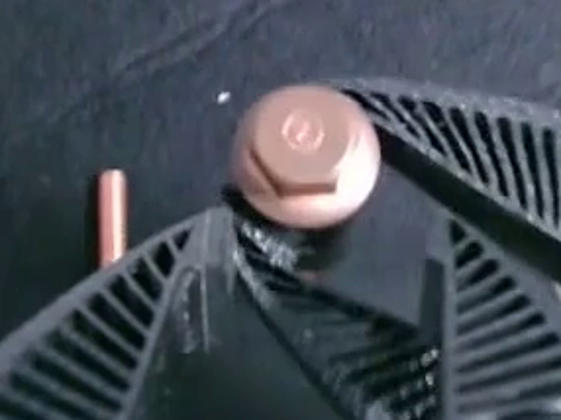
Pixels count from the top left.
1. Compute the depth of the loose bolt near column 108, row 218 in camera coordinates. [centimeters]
28.6 cm
